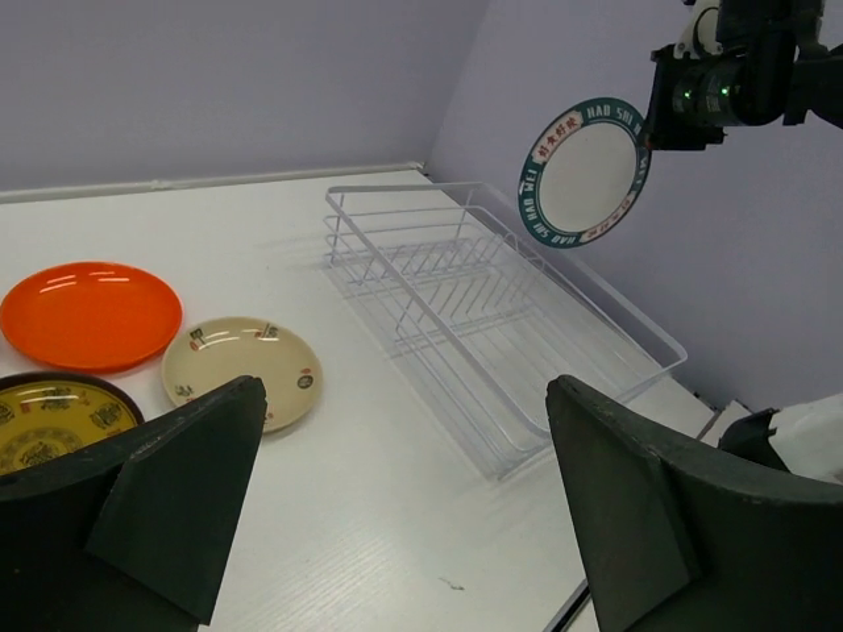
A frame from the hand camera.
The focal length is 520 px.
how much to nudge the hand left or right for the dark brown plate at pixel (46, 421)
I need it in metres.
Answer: 0.302 metres left
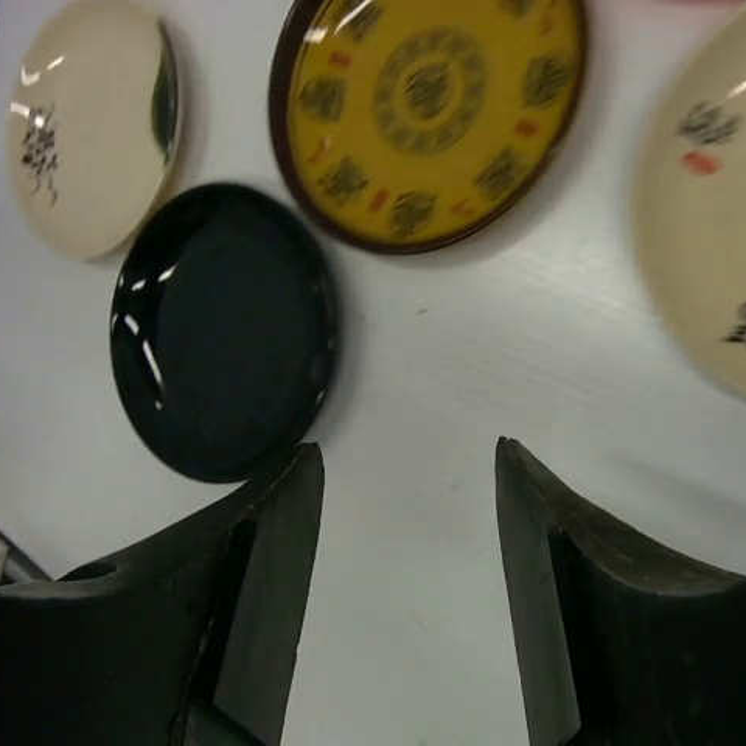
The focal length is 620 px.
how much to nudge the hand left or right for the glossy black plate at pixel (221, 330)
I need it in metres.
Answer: 0.104 metres left
